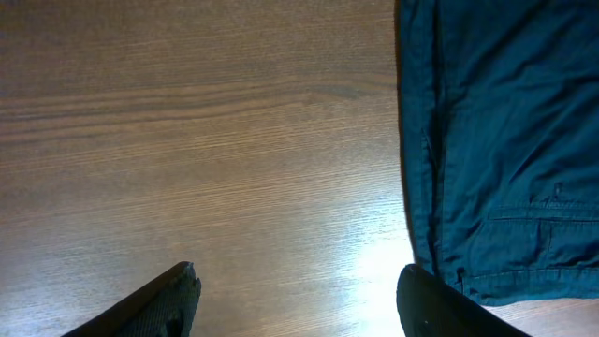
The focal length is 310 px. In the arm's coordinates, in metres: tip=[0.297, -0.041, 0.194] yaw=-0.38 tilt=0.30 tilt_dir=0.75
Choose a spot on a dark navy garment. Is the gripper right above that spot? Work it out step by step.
Dark navy garment: pixel (500, 55)
Going straight down, the gripper lands at: (270, 170)
Gap right in the image ≈ 0.216 m
Gap up in the image ≈ 0.109 m
Image right, in the arm's axes = (cos(yaw), sin(yaw)) = (cos(-0.38), sin(-0.38)) = (0.929, -0.371)
Image up, in the arm's axes = (-sin(yaw), cos(yaw)) = (0.371, 0.929)
Move = gap right × image right + gap up × image up = 0.216 × (0.929, -0.371) + 0.109 × (0.371, 0.929) = (0.241, 0.021) m
Target = tip + move = (0.297, -0.041) + (0.241, 0.021) = (0.538, -0.020) m
Length of the move = √(0.241² + 0.021²) = 0.242 m
Lined up (within 0.02 m)? 0.242 ≥ 0.02, so no
